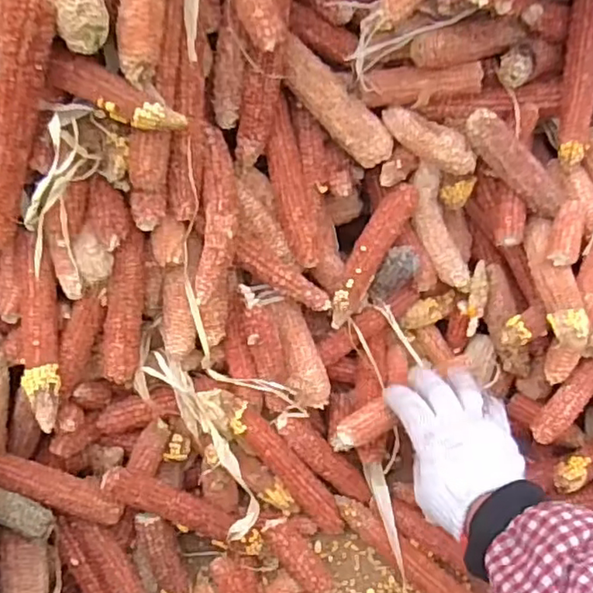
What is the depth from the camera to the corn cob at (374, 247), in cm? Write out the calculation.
Edges: (411, 185), (333, 327)
Physical size parallel to the image plane ≈ 14.7 cm
Apparent size = √((411 − 333)² + (327 − 185)²) = 162 px
Focal length ≈ 620 px
Depth = focal length × physical size / apparent size = 620 × 14.7 / 162 = 56.3 cm
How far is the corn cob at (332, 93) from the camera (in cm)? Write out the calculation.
Edges: (285, 46), (390, 157)
Physical size parallel to the image plane ≈ 13.4 cm
Apparent size = √((390 − 285)² + (157 − 46)²) = 153 px
Depth = focal length × physical size / apparent size = 620 × 13.4 / 153 = 54.3 cm
